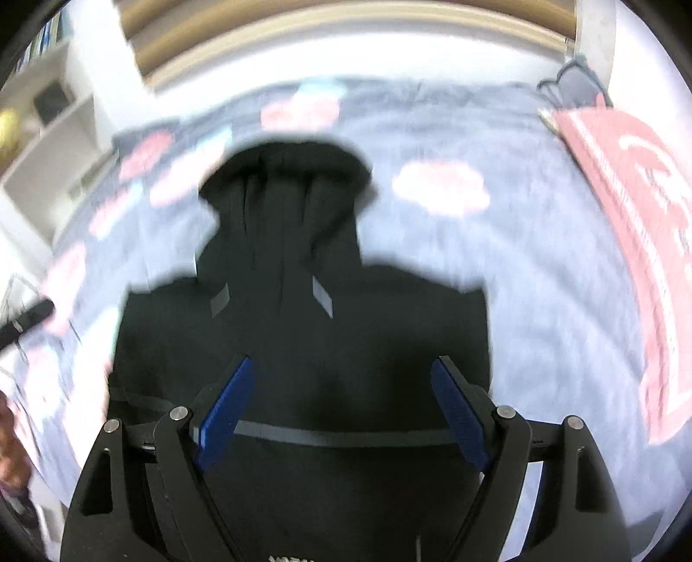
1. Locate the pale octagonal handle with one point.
I don't see any pale octagonal handle in this image.
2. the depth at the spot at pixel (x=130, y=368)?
26.0 centimetres
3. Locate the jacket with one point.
(x=302, y=346)
